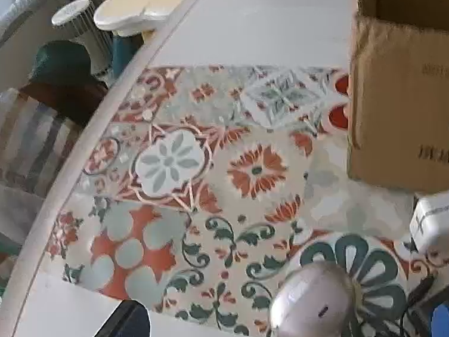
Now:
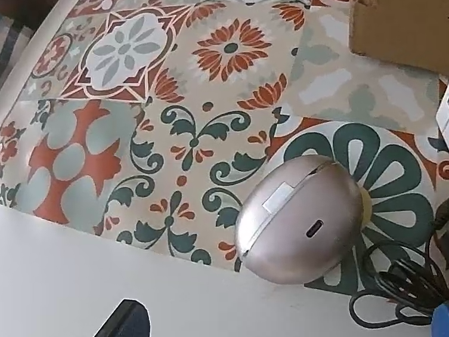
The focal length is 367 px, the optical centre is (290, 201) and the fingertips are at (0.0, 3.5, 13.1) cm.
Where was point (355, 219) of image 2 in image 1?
[350, 304]
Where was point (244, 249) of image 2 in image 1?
[275, 325]
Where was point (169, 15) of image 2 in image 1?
[204, 134]
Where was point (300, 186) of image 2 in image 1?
[313, 283]
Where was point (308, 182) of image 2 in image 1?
[318, 280]
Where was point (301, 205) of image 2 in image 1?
[314, 296]
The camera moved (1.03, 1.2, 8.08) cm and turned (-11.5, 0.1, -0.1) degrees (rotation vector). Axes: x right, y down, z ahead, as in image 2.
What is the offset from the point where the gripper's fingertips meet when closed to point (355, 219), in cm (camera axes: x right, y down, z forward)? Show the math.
Match in image 1: (350, 304)
Lens distortion: small
Without the rotation = (350, 304) rotated by (11.5, -0.1, 0.1) degrees = (347, 228)
Parallax in y = 228 - 219 = 9 px, too small to triangulate
Depth by eye ≈ 15.8 cm
Right of the camera = (x - centre x) × depth / focal length = (355 - 290) × 15.8 / 367 = 2.8 cm
Down from the camera = (y - centre y) × depth / focal length = (219 - 201) × 15.8 / 367 = 0.8 cm
Offset = (right, down, depth) - fingertips = (2.8, 0.8, 15.8) - (0.0, 3.5, 13.1) = (2.8, -2.7, 2.7) cm
Would the fingertips close on that exact spot? no
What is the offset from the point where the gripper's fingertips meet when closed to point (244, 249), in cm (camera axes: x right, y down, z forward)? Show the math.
Match in image 1: (275, 325)
Lens distortion: small
Without the rotation = (275, 325) rotated by (11.5, -0.1, 0.1) degrees = (275, 247)
Parallax in x = 275 - 244 = 31 px
Pixels from centre = 275 - 290 = -15 px
Depth = (focal length × move right - pixels from centre × move ahead) / parallax = (367 × 1.03 - (-15) × 8.08) / 31 = (378.01 - (-121.2)) / 31 = 499.21 / 31 = 16.1 cm
Right of the camera = (x - centre x) × depth / focal length = (244 - 290) × 16.1 / 367 = -2.0 cm
Down from the camera = (y - centre y) × depth / focal length = (249 - 201) × 16.1 / 367 = 2.1 cm
Offset = (right, down, depth) - fingertips = (-2.0, 2.1, 16.1) - (0.0, 3.5, 13.1) = (-2.0, -1.4, 3.0) cm
Would the fingertips close on that exact spot? no
